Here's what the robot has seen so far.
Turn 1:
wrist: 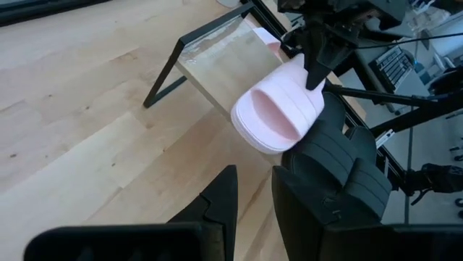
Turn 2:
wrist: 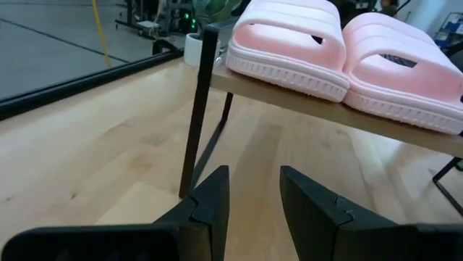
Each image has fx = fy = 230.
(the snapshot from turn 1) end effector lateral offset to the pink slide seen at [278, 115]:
Right by 2.0 inches
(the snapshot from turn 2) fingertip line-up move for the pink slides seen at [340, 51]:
Right by 2.9 inches / up by 2.1 inches
